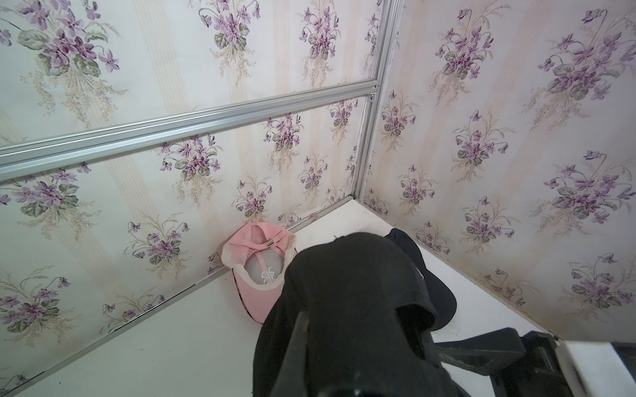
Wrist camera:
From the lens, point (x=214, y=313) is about 0.523 m away.
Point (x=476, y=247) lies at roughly 0.661 m from the camera.
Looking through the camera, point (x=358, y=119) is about 0.758 m away.
